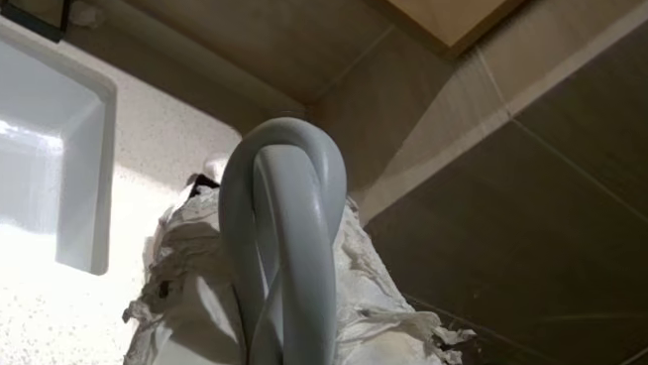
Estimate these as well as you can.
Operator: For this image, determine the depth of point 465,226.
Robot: Roughly 33.9 inches.
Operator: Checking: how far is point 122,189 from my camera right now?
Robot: Roughly 27.4 inches.
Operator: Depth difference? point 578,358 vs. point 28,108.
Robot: Roughly 15.9 inches.
